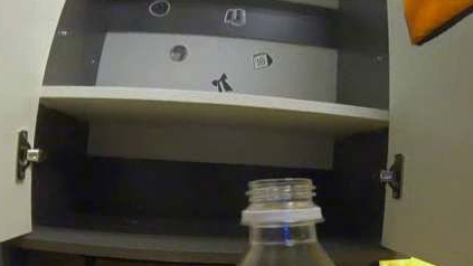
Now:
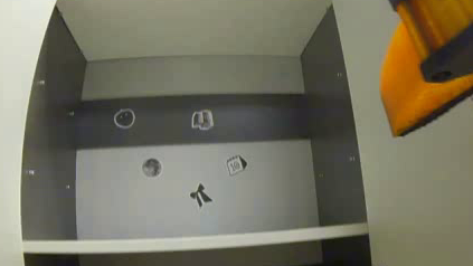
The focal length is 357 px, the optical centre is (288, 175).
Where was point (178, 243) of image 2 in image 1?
[198, 105]
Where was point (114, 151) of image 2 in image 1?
[144, 36]
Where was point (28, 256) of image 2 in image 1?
[43, 102]
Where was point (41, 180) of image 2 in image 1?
[69, 52]
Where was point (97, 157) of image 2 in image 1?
[126, 39]
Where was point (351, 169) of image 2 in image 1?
[375, 72]
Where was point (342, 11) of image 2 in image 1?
out of view
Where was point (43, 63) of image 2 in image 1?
out of view
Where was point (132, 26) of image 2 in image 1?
out of view
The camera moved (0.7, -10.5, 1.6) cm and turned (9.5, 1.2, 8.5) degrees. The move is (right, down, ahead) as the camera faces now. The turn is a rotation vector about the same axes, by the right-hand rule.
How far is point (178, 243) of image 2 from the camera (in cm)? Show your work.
Same point in image 1: (198, 105)
Lens distortion: too large to triangulate
Estimated depth ≈ 42.4 cm
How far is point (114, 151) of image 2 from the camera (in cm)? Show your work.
Same point in image 1: (144, 36)
Lens distortion: too large to triangulate
Estimated depth ≈ 68.0 cm
